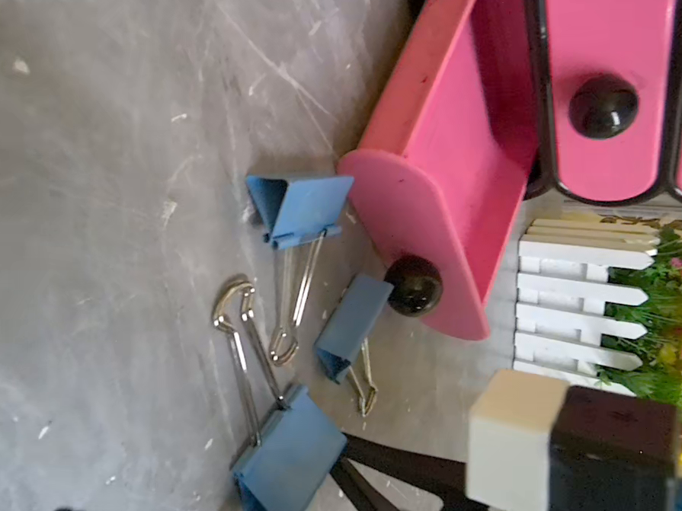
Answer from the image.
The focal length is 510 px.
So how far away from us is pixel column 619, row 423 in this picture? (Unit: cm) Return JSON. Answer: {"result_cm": 15.9}
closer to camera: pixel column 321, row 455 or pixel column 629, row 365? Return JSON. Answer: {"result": "pixel column 321, row 455"}
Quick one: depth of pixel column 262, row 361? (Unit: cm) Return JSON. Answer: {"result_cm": 21.6}
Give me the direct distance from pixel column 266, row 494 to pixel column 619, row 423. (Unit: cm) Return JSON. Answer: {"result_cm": 12.3}
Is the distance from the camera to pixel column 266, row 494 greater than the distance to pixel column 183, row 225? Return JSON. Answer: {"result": true}
